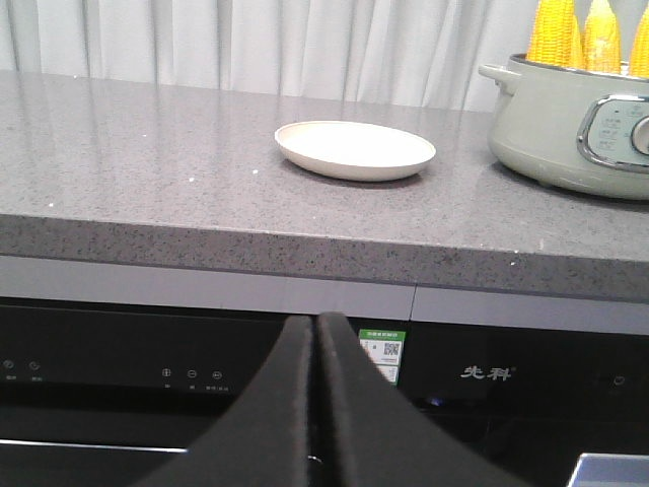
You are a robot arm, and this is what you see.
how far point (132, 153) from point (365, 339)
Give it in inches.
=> approx. 13.7 inches
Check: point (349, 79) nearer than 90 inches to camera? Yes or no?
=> yes
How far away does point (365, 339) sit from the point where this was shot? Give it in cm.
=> approx. 48.9 centimeters
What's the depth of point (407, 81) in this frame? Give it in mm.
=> approx. 1019 millimeters
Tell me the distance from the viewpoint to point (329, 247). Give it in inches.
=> approx. 17.2 inches
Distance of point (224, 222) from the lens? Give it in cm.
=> approx. 44.2 centimeters
